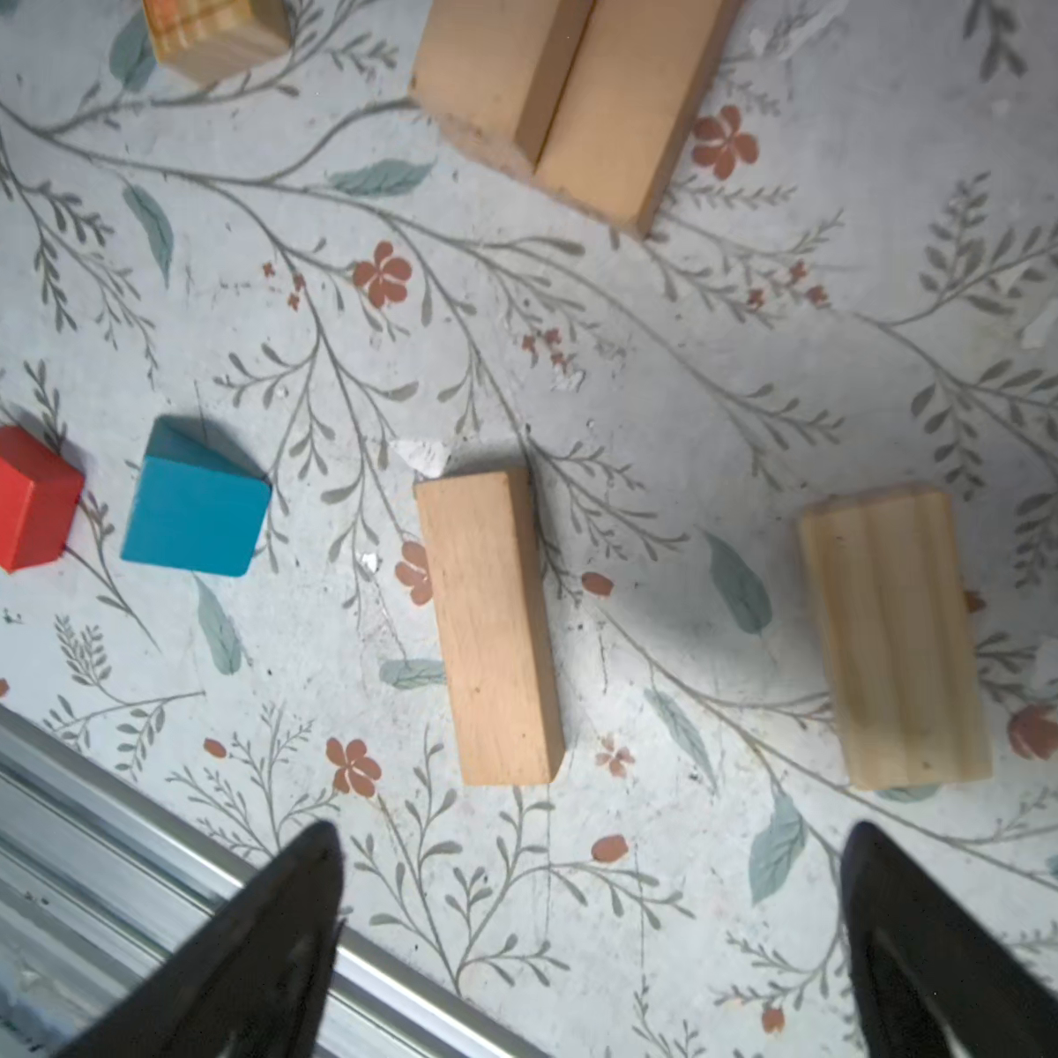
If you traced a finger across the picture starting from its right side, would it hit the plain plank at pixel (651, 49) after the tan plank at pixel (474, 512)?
no
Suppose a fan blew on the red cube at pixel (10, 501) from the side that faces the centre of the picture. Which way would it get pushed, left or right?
left
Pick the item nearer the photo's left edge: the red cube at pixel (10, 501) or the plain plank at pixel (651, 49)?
the red cube
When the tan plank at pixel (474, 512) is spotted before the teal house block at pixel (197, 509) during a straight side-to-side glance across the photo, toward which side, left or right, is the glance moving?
left
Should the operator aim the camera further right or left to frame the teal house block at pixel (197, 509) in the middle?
left
